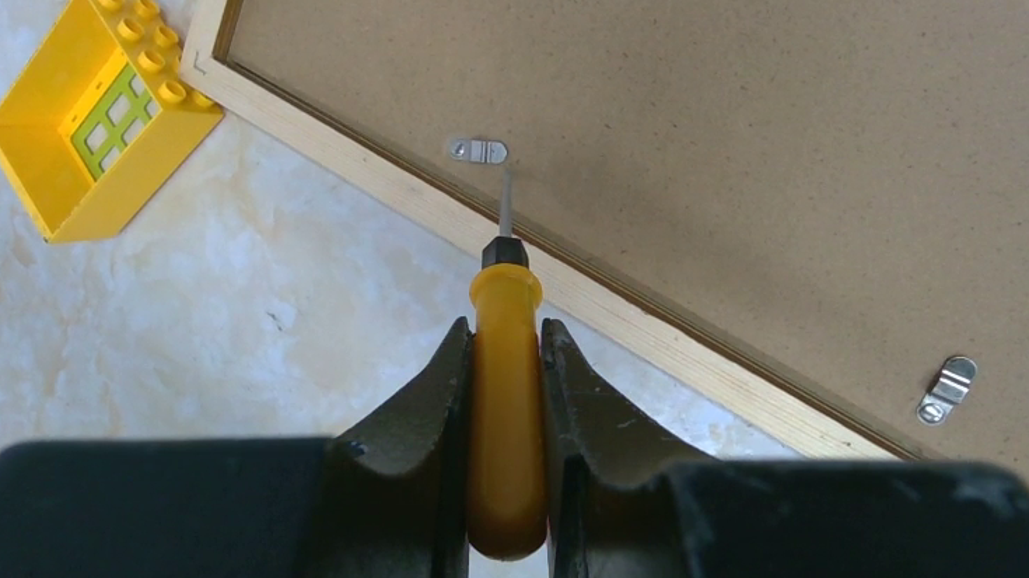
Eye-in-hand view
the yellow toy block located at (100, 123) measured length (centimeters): 10.3
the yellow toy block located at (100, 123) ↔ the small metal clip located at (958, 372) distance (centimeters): 36.2
